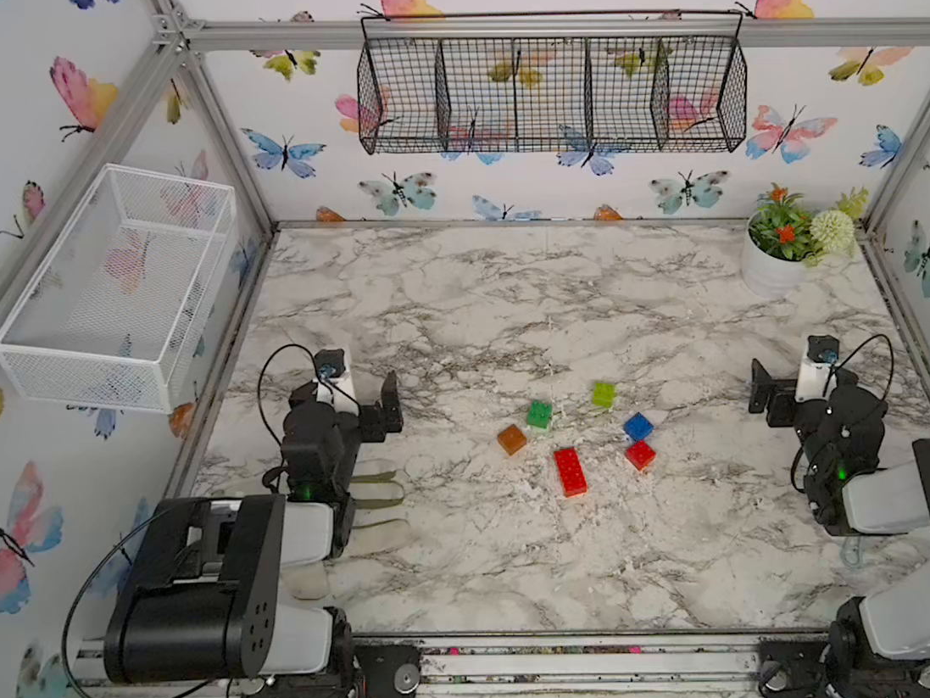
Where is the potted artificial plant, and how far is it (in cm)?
(782, 239), 100.4 cm
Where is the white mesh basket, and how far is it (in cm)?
(127, 288), 88.0 cm
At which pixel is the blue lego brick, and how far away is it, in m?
(636, 426), 0.952 m
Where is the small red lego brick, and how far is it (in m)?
(640, 453), 0.922 m
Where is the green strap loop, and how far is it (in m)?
(374, 477), 0.910 m
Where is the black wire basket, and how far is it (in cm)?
(627, 77), 100.4 cm
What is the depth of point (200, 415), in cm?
103.8
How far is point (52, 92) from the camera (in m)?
0.77
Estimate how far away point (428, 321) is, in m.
1.09
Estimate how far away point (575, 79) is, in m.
0.99
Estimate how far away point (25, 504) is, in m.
0.71
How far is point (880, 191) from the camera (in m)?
1.20
